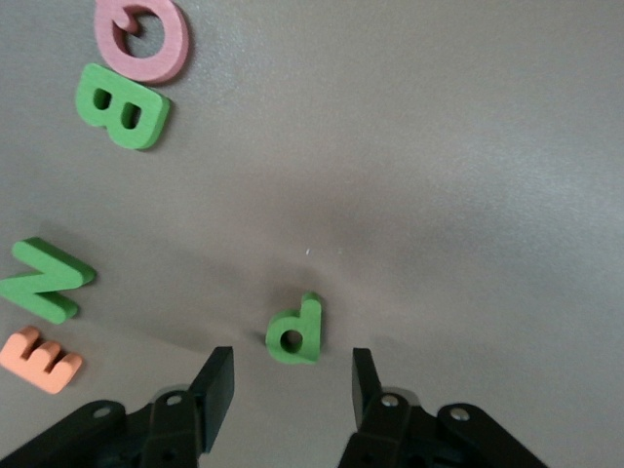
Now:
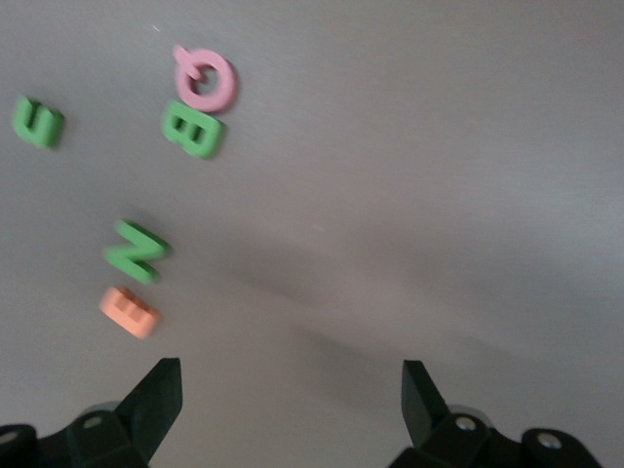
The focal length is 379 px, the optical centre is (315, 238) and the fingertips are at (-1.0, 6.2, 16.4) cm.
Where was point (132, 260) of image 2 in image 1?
[40, 292]
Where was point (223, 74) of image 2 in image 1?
[170, 26]
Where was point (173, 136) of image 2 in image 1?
[94, 119]
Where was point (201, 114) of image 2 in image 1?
[136, 86]
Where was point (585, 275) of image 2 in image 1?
out of view
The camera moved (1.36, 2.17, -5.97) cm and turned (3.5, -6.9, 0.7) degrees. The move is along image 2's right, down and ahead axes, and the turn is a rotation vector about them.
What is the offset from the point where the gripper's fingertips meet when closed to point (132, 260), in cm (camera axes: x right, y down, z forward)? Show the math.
Match in image 1: (40, 292)
Lens distortion: small
Without the rotation = (40, 292) rotated by (-3.5, 6.9, -0.7) degrees = (103, 314)
Disparity in y = 314 - 260 = 54 px
Pixels from centre = 314 - 238 = 76 px
Depth = (focal length · move down - pixels from centre · move ahead) / disparity = (379 · 2.17 - 76 · (-5.97)) / 54 = (822.43 - (-453.72)) / 54 = 1276.15 / 54 = 23.6 cm
Right of the camera = (x - centre x) · depth / focal length = (132 - 315) · 23.6 / 379 = -11.4 cm
Down from the camera = (y - centre y) · depth / focal length = (260 - 238) · 23.6 / 379 = 1.4 cm
Offset = (right, down, depth) - fingertips = (-11.4, 1.4, 23.6) - (-1.0, 6.2, 16.4) = (-10.4, -4.8, 7.2) cm
Between the fingers? no
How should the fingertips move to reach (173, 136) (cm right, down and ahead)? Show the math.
Match in image 1: (94, 119)
Lens distortion: small
Without the rotation = (94, 119) rotated by (-3.5, 6.9, -0.7) degrees = (153, 152)
Disparity in x = 153 - 173 = -20 px
Pixels from centre = 153 - 315 = -162 px
Depth = (focal length · move right - pixels from centre · move ahead) / disparity = (379 · 1.36 - (-162) · (-5.97)) / (-20) = (515.44 - 967.14) / (-20) = -451.7 / (-20) = 22.6 cm
Right of the camera = (x - centre x) · depth / focal length = (173 - 315) · 22.6 / 379 = -8.5 cm
Down from the camera = (y - centre y) · depth / focal length = (136 - 238) · 22.6 / 379 = -6.1 cm
Offset = (right, down, depth) - fingertips = (-8.5, -6.1, 22.6) - (-1.0, 6.2, 16.4) = (-7.5, -12.3, 6.2) cm
Between the fingers? no
